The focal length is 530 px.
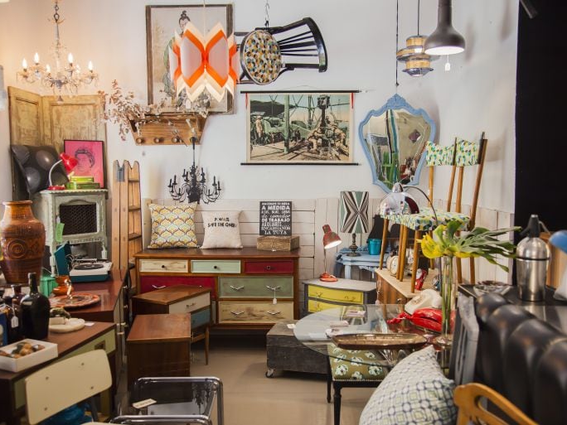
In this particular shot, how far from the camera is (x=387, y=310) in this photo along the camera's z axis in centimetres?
375

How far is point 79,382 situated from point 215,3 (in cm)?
451

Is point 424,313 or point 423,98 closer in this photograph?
point 424,313

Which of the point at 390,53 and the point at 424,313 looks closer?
the point at 424,313

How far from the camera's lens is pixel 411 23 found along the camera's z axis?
5720 millimetres

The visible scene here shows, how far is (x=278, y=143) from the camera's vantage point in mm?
5958

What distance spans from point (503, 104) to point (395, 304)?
1.65m

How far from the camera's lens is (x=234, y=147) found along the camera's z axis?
19.6ft

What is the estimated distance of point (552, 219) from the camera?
350 centimetres

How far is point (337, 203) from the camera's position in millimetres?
5937

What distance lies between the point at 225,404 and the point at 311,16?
4.05 metres

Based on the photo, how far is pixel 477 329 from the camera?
6.33 feet

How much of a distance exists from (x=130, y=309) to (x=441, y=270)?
12.0ft

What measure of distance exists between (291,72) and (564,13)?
3030 millimetres

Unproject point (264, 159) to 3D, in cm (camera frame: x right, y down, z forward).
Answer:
(-21, -59, 597)

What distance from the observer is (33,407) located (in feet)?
7.63

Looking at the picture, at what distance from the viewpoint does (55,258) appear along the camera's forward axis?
12.8ft

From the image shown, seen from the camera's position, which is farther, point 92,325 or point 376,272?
point 376,272

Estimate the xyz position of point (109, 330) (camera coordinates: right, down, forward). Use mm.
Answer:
(-1000, 679, 3077)

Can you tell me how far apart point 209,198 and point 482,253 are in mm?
3808

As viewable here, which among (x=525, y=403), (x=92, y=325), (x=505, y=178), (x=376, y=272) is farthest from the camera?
(x=376, y=272)

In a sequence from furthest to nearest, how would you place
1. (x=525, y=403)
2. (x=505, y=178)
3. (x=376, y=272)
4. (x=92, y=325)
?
(x=376, y=272) → (x=505, y=178) → (x=92, y=325) → (x=525, y=403)

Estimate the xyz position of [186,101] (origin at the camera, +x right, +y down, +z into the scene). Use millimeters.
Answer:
(-1062, -1211, 5844)
